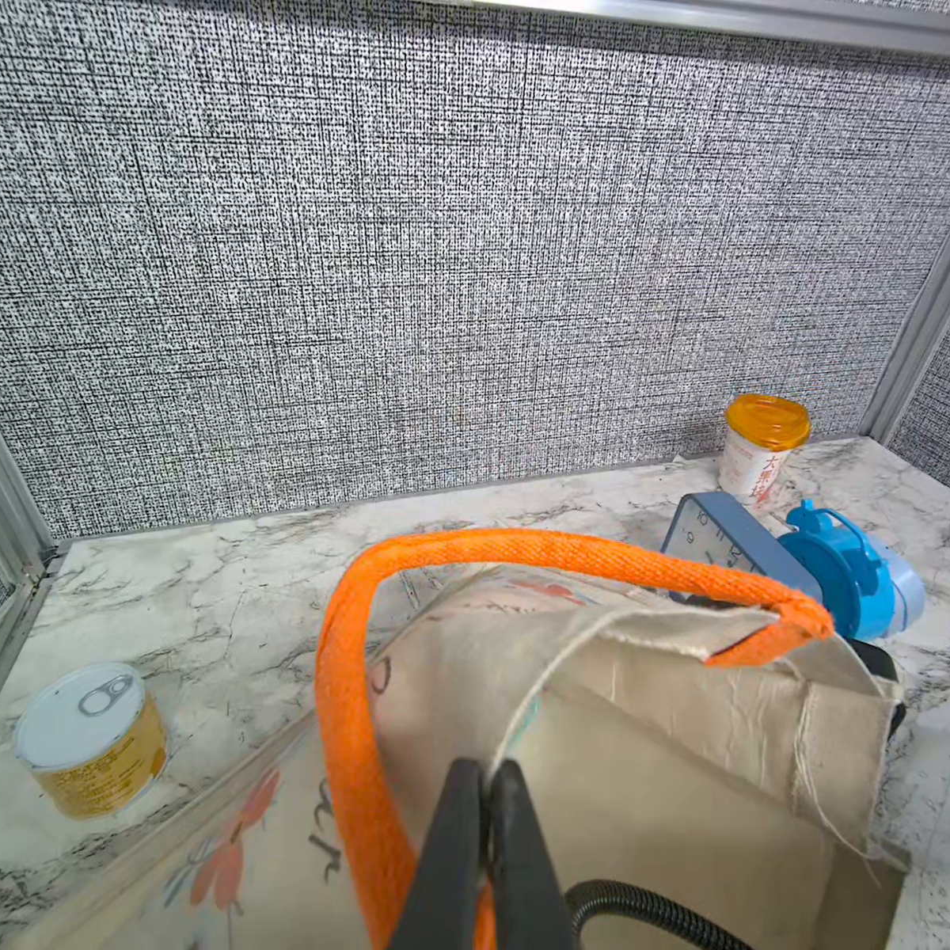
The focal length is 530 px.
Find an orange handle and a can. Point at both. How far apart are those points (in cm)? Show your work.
Orange handle: at (381, 859), depth ~ 9.2 cm
Can: at (90, 737), depth ~ 33.9 cm
Gap across the image ~ 24.7 cm
Depth gap = 33.9 - 9.2 = 24.7 cm
Distance = sqrt(gap across the image**2 + depth gap**2) = sqrt(24.7**2 + 24.7**2) = 34.9 cm
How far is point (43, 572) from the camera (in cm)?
55.4
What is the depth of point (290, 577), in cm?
53.5
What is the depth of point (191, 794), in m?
0.370
